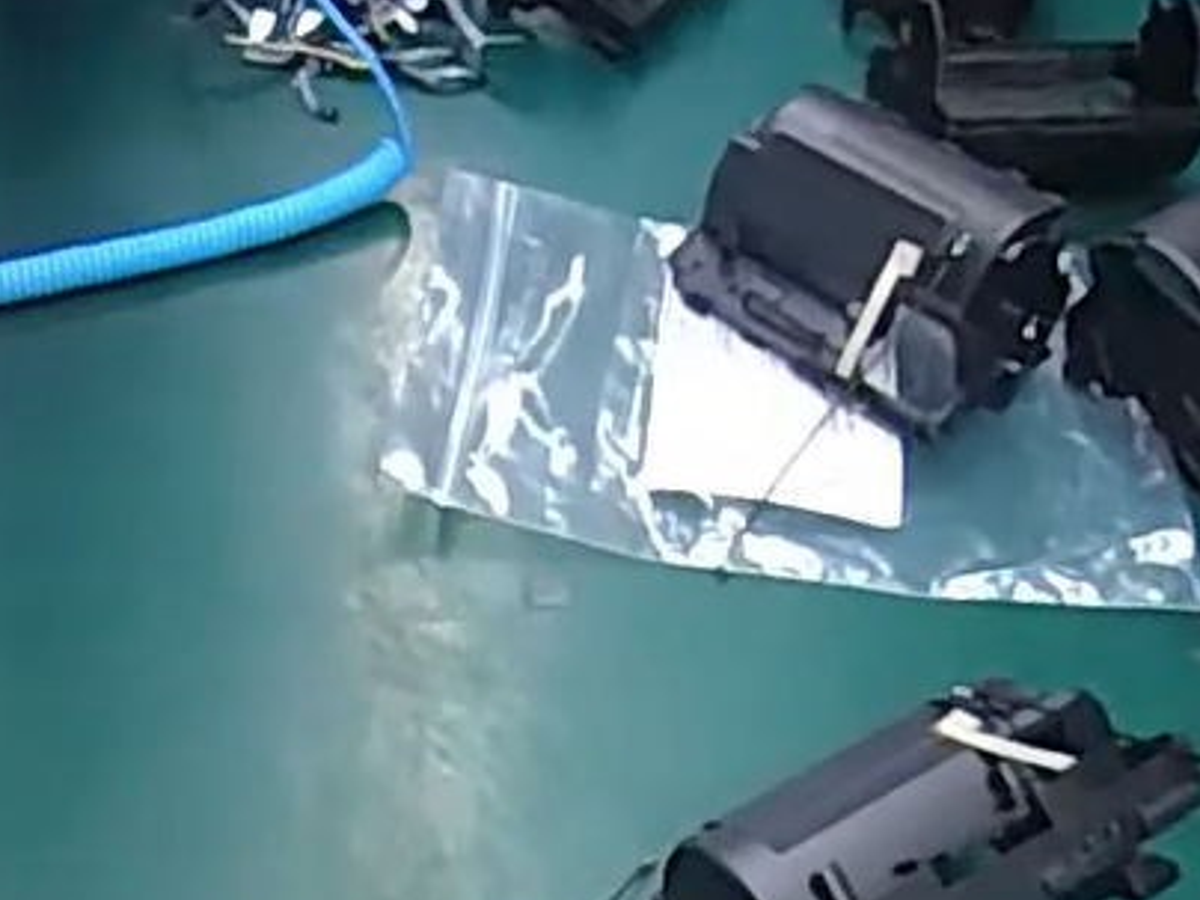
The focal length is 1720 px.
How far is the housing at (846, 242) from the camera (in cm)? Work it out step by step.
Edges: (709, 183), (1049, 356)
Real size ≈ 7.9 cm
Apparent size = √((1049 - 709)² + (356 - 183)²) = 381 px
Depth = focal length · real size / apparent size = 1720 · 7.9 / 381 = 35.7 cm
